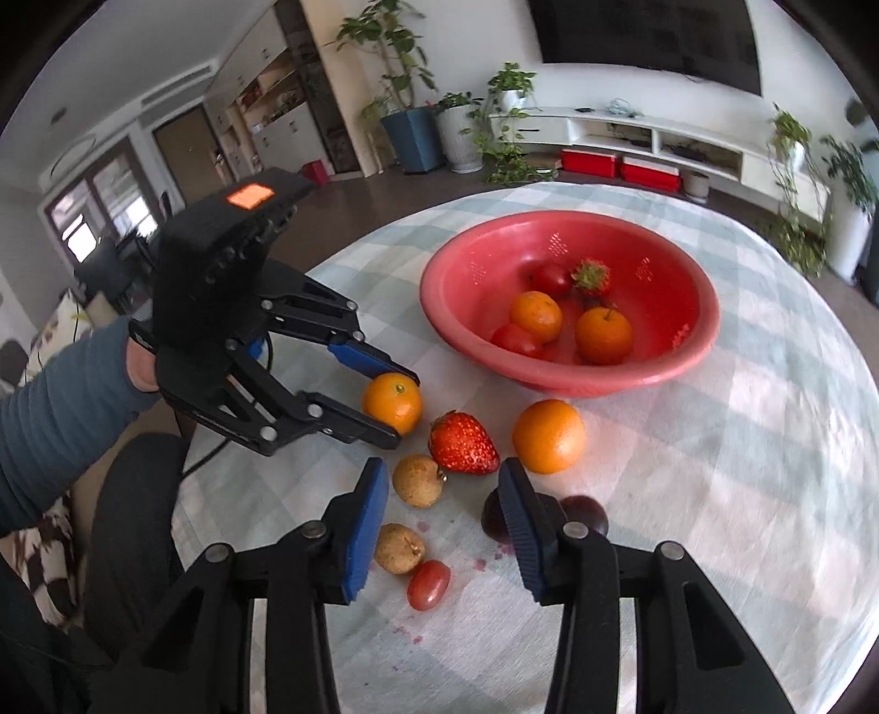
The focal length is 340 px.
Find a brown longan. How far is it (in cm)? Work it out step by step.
Position in the image: (416, 481)
Endpoints: (399, 461), (437, 499)
Size in pixels = √((437 - 399)² + (499 - 461)²) = 54 px
Real size ≈ 2.8 cm
Distance from the camera = focal length · real size / size in pixels = 340 · 2.8 / 54 = 17.6 cm
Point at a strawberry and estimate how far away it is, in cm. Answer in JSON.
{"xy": [462, 444], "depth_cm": 17.0}
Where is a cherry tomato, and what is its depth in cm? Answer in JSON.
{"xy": [429, 585], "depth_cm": 13.7}
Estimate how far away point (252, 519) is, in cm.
19.0
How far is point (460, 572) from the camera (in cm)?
15.1
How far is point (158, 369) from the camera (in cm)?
12.7
